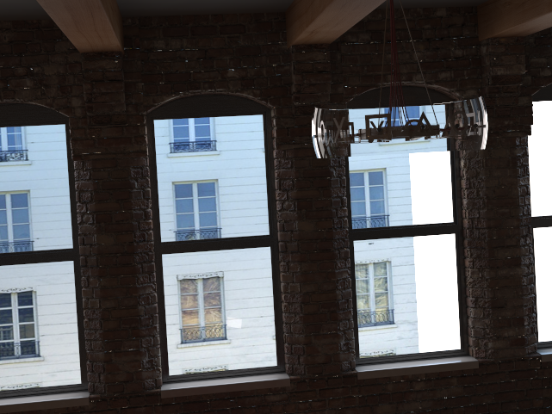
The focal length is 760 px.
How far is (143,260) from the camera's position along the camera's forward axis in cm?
557

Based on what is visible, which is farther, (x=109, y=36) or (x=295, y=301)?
(x=295, y=301)

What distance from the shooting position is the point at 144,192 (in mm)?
5561

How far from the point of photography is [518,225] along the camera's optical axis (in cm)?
590

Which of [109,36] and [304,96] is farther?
[304,96]

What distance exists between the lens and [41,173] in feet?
18.4

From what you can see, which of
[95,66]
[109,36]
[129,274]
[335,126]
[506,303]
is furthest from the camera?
[506,303]

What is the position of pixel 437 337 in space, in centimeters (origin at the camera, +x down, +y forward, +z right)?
(103, 604, 127)

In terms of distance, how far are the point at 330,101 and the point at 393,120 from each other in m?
2.48

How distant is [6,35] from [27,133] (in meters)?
0.72

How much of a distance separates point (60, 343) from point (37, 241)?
0.78 metres

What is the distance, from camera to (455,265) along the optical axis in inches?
237

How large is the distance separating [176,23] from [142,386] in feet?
8.66

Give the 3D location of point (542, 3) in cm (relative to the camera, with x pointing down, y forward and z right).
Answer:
(-127, 472, 167)

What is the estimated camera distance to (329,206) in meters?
5.70

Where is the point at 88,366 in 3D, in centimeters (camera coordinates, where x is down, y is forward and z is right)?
(116, 559, -137)

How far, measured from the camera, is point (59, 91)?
5349mm

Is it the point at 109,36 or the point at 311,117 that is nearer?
the point at 109,36

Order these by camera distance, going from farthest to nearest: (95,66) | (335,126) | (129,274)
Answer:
1. (129,274)
2. (95,66)
3. (335,126)

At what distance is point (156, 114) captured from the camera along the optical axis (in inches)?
222

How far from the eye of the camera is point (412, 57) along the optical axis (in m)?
5.68

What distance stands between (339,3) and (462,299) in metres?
2.94

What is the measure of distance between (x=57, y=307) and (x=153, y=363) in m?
0.82
